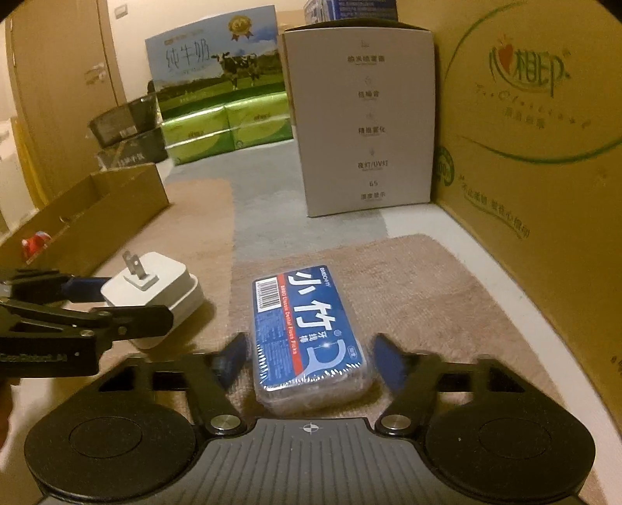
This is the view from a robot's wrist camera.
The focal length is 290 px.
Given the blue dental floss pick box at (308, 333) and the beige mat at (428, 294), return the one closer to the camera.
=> The blue dental floss pick box.
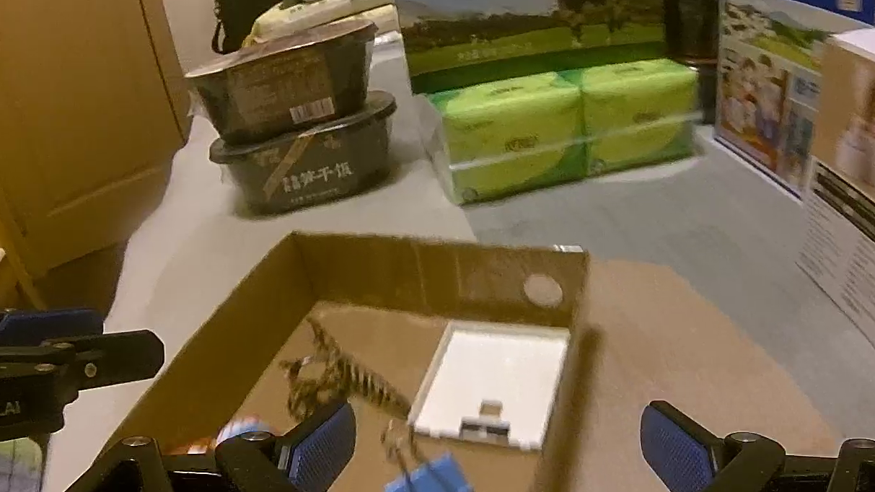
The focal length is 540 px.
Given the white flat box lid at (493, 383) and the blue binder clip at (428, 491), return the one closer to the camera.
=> The blue binder clip.
